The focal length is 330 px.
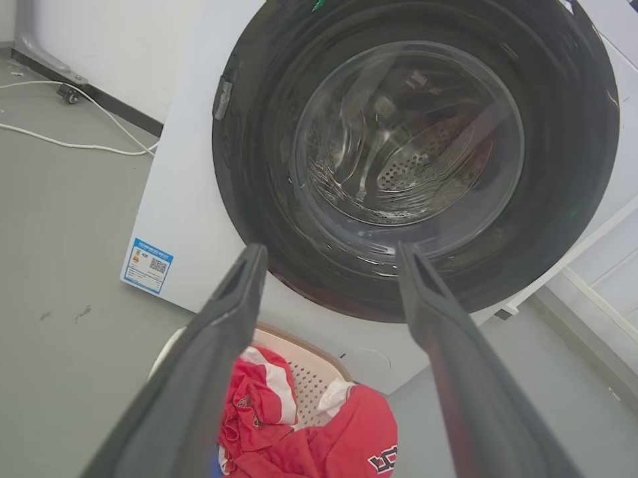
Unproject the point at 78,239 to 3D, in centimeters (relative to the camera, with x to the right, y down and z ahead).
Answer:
(-48.4, 0.0, 68.8)

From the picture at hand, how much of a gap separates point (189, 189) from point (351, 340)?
39.8 cm

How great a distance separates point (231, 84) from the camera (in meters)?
0.379

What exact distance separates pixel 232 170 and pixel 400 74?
0.812 ft

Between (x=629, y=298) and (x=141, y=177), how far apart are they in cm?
208.5

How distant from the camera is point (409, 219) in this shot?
1.745 feet

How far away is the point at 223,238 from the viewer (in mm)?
542

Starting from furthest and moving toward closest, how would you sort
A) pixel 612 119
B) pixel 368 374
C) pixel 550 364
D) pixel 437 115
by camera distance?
pixel 550 364 > pixel 368 374 > pixel 437 115 > pixel 612 119

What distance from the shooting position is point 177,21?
0.899 m

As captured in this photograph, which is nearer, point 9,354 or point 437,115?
point 437,115

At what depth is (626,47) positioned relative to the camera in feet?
1.069

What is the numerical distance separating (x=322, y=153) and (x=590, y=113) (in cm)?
33.2

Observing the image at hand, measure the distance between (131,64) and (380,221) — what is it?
3.043ft

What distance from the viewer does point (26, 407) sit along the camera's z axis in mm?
461

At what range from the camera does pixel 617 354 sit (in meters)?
1.480

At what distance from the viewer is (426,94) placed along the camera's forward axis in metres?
0.406

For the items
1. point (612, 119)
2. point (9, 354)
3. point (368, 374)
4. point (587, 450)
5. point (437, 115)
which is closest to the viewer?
point (612, 119)

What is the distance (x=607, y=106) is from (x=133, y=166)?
102.5 centimetres

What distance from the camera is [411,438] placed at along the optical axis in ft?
2.344

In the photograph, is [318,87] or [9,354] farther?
[9,354]

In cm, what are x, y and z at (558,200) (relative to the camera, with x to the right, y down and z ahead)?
(30.4, -4.8, 38.8)

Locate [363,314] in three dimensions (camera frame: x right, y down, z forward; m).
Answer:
(0.070, 0.121, 0.524)

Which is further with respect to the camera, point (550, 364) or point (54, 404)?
point (550, 364)
